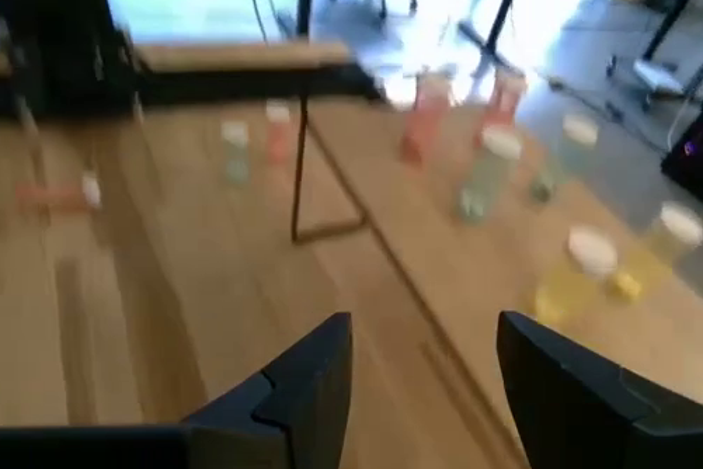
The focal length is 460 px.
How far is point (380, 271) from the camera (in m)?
0.466
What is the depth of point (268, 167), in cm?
53.5
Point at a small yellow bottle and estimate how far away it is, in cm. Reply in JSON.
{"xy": [568, 288], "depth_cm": 25.0}
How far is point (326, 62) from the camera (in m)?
0.721
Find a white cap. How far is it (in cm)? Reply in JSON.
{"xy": [591, 246], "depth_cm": 23.1}
